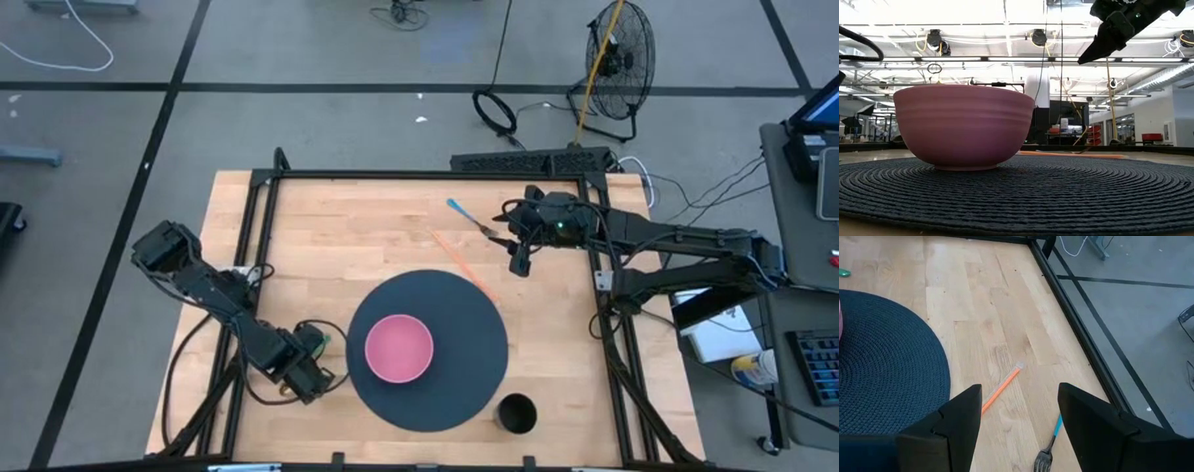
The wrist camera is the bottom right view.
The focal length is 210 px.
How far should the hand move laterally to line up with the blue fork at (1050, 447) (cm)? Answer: 6.4 cm right
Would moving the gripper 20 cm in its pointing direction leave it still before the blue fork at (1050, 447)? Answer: No
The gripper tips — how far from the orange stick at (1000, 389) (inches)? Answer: 9.4 in
